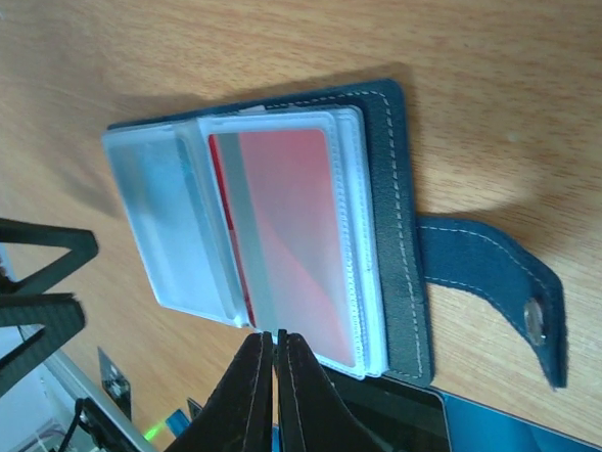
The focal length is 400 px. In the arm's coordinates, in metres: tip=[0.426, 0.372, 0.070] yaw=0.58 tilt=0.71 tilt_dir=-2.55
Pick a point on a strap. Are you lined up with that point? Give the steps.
Strap: pixel (471, 257)
Where the gripper would land, going straight down: (367, 271)
Offset right in the picture ≈ 0.026 m
Offset up in the picture ≈ 0.013 m
Picture right, in the arm's axes = (cos(yaw), sin(yaw)) = (cos(0.58), sin(0.58)) = (0.836, 0.548)
Picture up, in the arm's axes = (-sin(yaw), cos(yaw)) = (-0.548, 0.836)
Move = offset right × picture right + offset up × picture up = 0.026 × (0.836, 0.548) + 0.013 × (-0.548, 0.836) = (0.015, 0.025) m
New position = tip + move = (0.426, 0.372) + (0.015, 0.025) = (0.441, 0.397) m
Length of the move = √(0.015² + 0.025²) = 0.029 m
Lined up (within 0.02 m)? 0.029 ≥ 0.02, so no
